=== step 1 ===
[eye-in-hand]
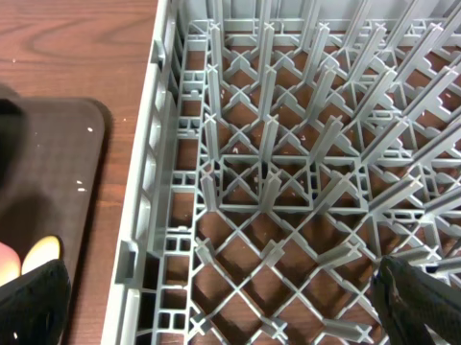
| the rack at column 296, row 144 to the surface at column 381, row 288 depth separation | 9 inches. |
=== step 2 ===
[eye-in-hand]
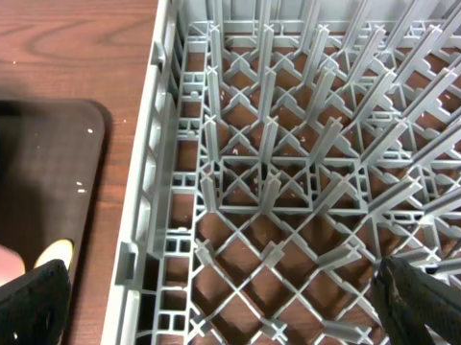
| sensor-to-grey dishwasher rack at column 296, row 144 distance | 13 inches. |
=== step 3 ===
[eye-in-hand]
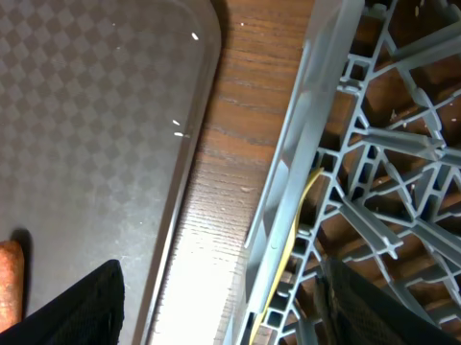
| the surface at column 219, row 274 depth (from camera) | 11 inches. |
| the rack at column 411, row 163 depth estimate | 9 inches. |
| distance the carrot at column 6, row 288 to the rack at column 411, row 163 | 14 inches. |
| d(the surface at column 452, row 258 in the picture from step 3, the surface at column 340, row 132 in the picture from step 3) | 4 inches. |
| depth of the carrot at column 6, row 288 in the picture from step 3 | 11 inches. |
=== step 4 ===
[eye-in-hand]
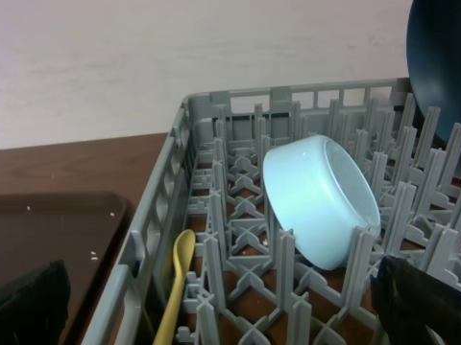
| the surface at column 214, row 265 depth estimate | 9 inches. |
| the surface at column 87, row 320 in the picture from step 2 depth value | 11 inches. |
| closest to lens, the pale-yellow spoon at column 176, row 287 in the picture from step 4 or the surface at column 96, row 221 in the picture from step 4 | The pale-yellow spoon at column 176, row 287 in the picture from step 4. |
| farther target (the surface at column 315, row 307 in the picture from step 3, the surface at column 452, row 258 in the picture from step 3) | The surface at column 315, row 307 in the picture from step 3. |
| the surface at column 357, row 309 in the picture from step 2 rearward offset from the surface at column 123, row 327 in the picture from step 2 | 3 inches. |
